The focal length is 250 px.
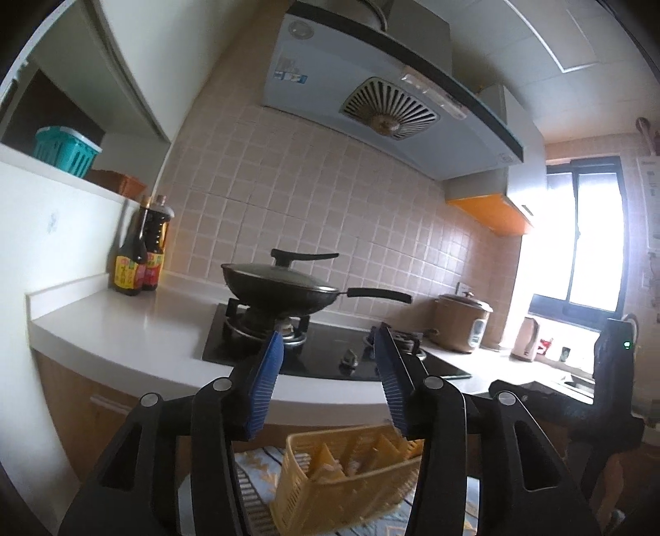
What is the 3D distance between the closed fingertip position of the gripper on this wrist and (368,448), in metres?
0.25

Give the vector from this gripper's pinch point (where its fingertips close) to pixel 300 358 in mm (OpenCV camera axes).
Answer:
(-65, 152, 407)

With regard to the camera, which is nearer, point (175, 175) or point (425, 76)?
point (425, 76)

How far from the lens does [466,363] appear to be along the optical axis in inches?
32.21

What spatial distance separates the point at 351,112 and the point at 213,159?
550mm

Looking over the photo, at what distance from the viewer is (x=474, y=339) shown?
3.187 ft

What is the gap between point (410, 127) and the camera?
2.653 ft

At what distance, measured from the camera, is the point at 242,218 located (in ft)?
2.83

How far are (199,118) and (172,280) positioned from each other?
62.3 centimetres

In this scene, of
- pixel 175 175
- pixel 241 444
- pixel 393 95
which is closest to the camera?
pixel 241 444

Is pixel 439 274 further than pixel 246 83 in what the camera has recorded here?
Yes

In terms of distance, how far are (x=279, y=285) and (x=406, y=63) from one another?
638 mm

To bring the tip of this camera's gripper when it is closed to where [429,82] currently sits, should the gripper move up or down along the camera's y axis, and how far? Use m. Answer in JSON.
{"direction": "up", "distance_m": 0.533}

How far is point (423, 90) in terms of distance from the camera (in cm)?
50.8

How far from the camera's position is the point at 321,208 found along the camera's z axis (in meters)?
0.96

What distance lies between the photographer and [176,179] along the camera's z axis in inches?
29.67

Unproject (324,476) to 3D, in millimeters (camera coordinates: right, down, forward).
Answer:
(-5, 183, 174)

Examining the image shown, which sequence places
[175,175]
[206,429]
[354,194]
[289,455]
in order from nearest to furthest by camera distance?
[206,429] < [289,455] < [175,175] < [354,194]

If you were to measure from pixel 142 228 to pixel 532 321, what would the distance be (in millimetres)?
1727

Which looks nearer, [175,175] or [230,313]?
[230,313]

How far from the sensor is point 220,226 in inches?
32.95

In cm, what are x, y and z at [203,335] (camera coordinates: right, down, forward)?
(-27.1, 13.3, 48.6)

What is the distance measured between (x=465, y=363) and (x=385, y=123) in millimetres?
919

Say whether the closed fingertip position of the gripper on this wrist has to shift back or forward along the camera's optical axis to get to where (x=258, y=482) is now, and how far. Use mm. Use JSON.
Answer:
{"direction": "forward", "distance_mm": 133}

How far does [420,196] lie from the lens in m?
1.11

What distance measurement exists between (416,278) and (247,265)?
83.4 cm

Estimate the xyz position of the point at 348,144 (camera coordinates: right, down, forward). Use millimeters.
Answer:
(78, -538, 965)
